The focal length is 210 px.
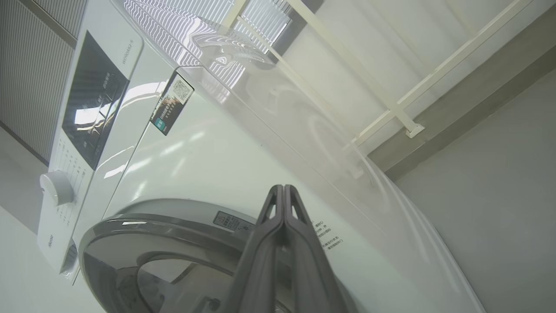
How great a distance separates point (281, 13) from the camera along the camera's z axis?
98.5 cm

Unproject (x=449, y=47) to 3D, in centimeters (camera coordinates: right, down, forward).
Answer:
(73.6, -53.9, 88.5)

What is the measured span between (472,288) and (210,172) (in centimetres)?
64.5

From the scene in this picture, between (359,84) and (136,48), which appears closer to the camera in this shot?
(136,48)

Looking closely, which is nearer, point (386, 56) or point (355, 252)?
point (355, 252)

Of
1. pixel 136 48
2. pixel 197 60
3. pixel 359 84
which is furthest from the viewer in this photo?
pixel 359 84

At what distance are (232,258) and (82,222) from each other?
0.997ft

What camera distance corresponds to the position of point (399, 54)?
94.7 centimetres

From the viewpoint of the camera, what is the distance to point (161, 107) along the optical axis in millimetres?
219

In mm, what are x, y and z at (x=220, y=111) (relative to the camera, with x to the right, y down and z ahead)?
(-55, -59, 206)

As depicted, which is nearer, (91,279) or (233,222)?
(233,222)

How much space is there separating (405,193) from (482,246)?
0.382m

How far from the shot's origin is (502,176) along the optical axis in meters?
0.604

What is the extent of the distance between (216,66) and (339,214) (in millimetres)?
231

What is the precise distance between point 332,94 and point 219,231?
1038mm

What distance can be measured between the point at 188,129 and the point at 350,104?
40.50 inches

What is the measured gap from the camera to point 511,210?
1.726ft

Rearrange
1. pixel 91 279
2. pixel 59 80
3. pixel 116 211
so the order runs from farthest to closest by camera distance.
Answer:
pixel 59 80
pixel 91 279
pixel 116 211

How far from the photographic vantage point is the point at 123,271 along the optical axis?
34.5 cm

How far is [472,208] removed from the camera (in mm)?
616

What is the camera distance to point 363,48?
0.973m

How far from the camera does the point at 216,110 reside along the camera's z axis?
0.206 m

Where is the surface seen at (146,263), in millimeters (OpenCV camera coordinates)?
(-202, 139, 327)
